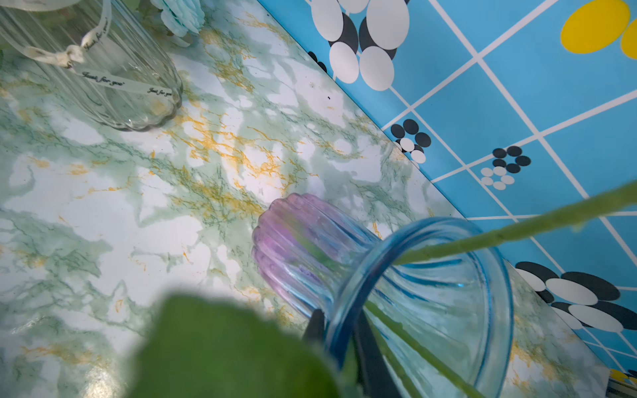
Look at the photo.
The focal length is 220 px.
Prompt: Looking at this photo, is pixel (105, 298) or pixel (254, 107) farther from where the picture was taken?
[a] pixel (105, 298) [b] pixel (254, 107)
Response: [b] pixel (254, 107)

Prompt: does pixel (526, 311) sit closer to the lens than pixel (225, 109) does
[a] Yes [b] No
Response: [b] No

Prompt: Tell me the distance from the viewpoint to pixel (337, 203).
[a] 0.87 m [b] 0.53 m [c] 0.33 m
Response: [c] 0.33 m

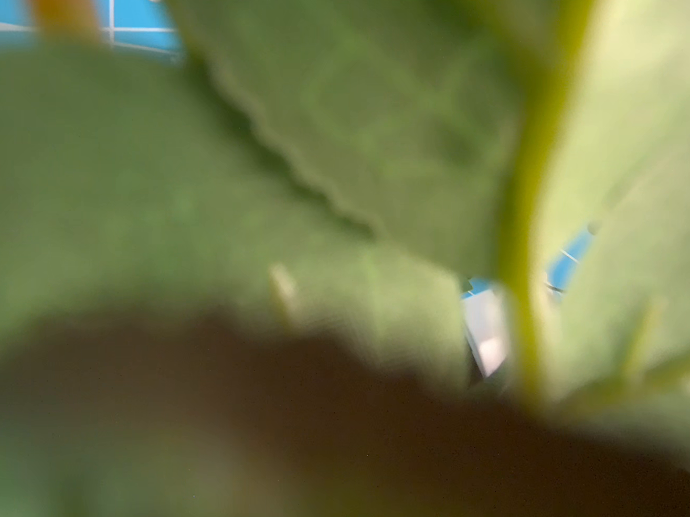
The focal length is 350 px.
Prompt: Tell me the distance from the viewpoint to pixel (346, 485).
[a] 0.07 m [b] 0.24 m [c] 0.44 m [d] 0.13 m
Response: [a] 0.07 m

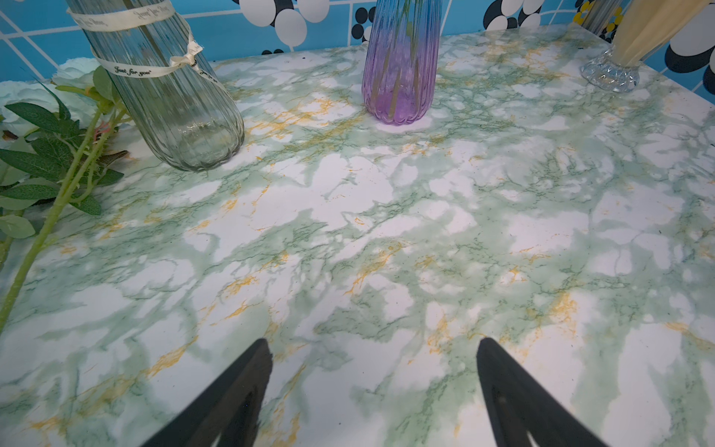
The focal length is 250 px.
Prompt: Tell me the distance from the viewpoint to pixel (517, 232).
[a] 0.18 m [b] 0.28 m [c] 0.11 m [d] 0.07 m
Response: [b] 0.28 m

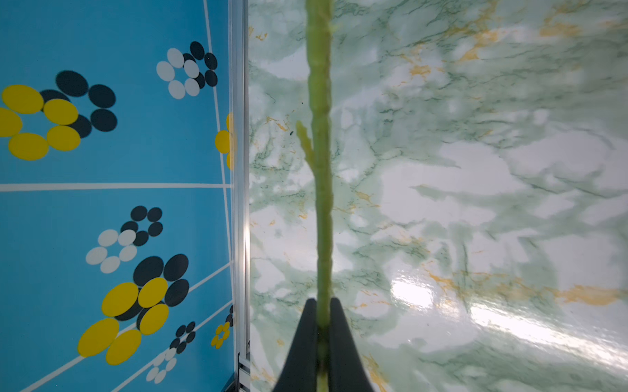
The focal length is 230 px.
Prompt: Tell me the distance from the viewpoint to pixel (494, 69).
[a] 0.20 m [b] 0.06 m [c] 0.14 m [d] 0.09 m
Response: [c] 0.14 m

